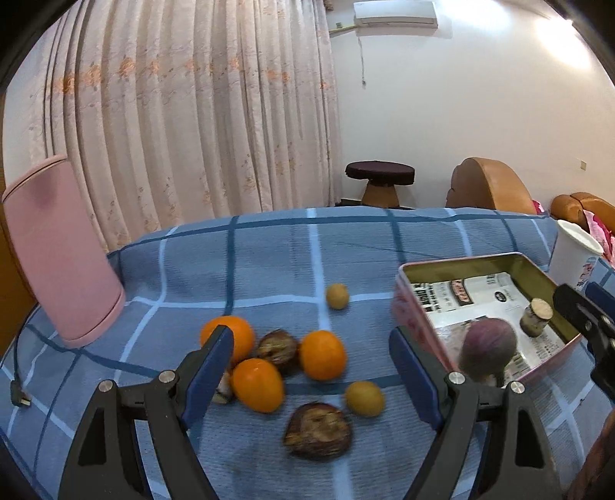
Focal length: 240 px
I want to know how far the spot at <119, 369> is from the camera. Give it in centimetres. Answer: 16.4 centimetres.
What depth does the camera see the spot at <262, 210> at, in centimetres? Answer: 146.7 centimetres.
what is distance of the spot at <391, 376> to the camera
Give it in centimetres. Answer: 16.8 centimetres.
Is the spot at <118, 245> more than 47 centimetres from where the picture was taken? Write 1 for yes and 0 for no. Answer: 1
